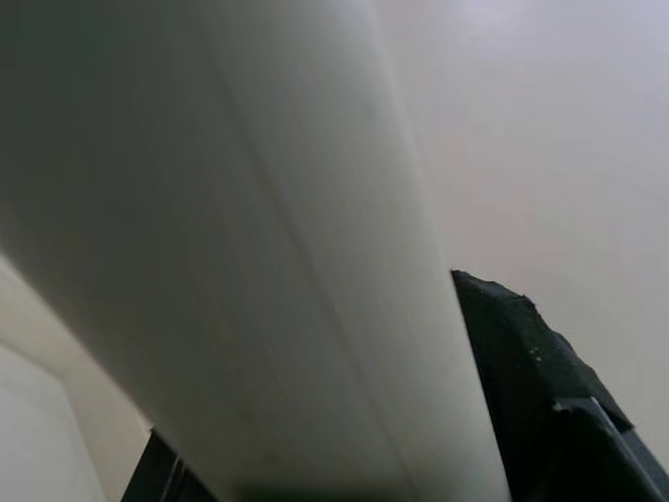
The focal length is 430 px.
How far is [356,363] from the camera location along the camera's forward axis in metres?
0.06

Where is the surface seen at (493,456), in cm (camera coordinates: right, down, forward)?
(2.3, 3.0, 6.2)

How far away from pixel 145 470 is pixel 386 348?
0.141 feet

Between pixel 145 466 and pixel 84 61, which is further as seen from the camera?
pixel 145 466

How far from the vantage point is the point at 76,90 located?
0.04m

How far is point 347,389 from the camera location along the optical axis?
0.185 feet

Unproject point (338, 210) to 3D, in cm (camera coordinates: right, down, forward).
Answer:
(0.0, -0.5, 4.8)

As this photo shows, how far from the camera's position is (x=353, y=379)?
0.183 feet

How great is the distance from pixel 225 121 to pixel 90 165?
0.01m

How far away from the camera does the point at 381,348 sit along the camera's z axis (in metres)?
0.06

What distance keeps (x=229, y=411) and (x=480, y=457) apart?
3.6 centimetres

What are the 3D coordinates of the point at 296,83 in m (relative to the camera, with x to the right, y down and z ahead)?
(-0.004, -0.017, 0.042)

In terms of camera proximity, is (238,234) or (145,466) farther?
(145,466)

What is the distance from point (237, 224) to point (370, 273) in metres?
0.02

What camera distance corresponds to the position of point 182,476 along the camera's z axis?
6.4 centimetres

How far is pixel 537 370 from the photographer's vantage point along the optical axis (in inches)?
2.37

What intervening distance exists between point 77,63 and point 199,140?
0.01 m

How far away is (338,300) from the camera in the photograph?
51 millimetres

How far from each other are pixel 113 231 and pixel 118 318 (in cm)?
1.3

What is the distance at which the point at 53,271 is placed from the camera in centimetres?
5.0
